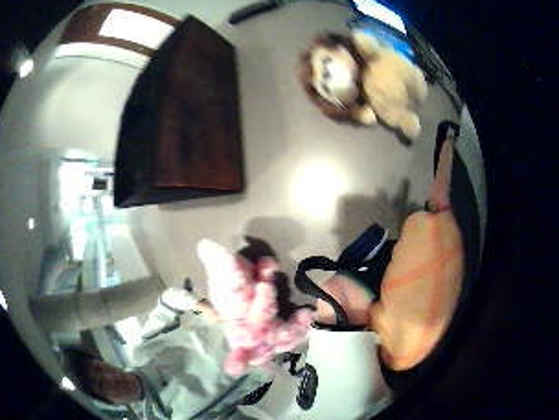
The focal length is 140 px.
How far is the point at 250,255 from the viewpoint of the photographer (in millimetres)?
210

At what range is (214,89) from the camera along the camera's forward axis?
0.14m

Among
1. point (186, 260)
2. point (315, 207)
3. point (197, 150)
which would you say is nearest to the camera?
point (197, 150)

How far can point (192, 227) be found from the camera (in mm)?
264

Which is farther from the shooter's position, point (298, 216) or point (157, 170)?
point (298, 216)

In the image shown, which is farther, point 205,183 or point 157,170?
point 205,183

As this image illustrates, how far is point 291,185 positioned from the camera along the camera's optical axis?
7.02 inches

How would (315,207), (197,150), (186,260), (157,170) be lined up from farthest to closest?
(186,260) > (315,207) > (197,150) > (157,170)

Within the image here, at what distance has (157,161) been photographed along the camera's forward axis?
0.08m

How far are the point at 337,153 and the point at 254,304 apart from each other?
19.0 centimetres

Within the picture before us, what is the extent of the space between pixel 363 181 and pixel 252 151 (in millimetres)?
146

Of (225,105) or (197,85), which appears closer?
(197,85)

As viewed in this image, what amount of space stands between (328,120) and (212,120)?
0.14 m

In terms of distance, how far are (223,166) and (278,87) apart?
0.474 feet

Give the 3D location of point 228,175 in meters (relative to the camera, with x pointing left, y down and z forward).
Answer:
(0.063, -0.044, 0.171)

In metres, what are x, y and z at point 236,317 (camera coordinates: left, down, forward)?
(0.042, 0.126, 0.135)

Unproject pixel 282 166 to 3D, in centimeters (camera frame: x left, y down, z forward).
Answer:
(-0.5, -5.5, 18.0)

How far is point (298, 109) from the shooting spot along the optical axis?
0.16 m

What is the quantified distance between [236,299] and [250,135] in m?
0.22

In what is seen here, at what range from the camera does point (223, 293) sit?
0.14m

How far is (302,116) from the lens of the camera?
0.16m

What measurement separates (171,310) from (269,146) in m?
0.66

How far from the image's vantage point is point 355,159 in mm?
147
